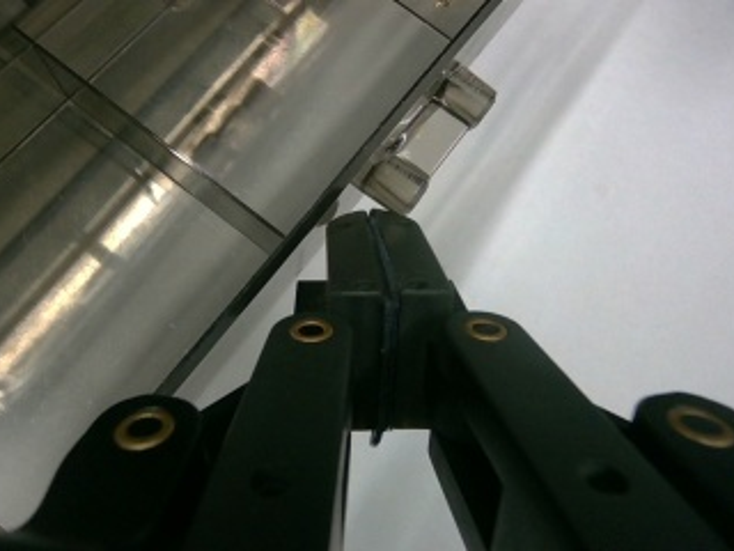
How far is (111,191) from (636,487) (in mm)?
146

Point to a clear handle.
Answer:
(418, 150)

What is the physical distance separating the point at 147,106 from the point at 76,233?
0.148 feet

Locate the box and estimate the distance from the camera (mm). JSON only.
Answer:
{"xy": [79, 173], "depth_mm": 143}

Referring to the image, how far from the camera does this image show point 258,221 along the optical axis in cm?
14.9

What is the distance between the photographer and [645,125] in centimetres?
17.6

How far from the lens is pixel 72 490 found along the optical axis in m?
0.050

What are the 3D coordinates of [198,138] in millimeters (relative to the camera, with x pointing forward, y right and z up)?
(152, -53, 42)

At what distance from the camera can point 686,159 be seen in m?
0.175

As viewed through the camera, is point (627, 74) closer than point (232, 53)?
No

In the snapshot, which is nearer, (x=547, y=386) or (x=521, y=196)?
(x=547, y=386)

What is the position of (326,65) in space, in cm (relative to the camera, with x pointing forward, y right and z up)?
(16.5, -1.3, 7.0)

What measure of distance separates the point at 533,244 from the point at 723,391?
71 mm

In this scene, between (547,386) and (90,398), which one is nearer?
(547,386)

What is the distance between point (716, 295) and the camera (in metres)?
0.164

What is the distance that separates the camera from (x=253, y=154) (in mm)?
153

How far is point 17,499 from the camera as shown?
0.394 ft

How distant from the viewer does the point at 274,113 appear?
0.517ft
